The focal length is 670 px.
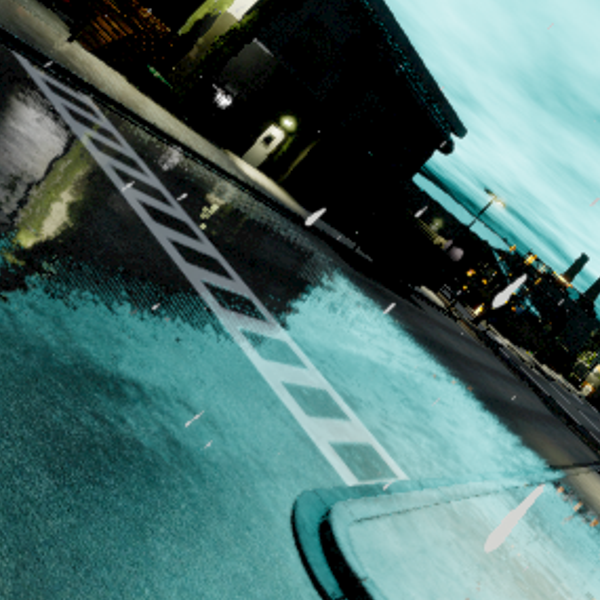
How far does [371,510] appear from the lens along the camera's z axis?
10246mm

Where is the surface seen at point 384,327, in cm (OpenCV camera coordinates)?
(332, 88, 2616)

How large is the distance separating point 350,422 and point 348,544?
16.4 feet

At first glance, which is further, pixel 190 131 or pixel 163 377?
pixel 190 131

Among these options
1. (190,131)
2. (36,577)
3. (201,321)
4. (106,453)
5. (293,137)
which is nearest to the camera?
(36,577)

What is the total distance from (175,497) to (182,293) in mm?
5510

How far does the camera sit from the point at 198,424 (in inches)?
363

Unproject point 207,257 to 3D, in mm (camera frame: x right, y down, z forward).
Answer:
(-2034, -1069, 15756)

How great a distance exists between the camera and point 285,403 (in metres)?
12.1

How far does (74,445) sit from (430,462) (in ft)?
33.7

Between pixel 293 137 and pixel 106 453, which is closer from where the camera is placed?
pixel 106 453

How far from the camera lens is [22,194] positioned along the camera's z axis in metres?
10.9

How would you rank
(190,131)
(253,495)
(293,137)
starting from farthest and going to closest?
(293,137)
(190,131)
(253,495)

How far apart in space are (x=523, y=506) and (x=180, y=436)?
764 cm

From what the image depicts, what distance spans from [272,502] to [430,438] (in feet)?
30.2

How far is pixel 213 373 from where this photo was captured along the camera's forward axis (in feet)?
35.5

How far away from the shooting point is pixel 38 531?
5.94 m

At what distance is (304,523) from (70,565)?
12.1 ft

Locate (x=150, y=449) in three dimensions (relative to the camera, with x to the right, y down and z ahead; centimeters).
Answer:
(-155, 151, 796)

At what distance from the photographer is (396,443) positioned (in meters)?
15.0

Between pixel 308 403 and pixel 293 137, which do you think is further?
pixel 293 137

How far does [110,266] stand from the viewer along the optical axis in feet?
36.7

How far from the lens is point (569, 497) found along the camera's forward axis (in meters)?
23.8
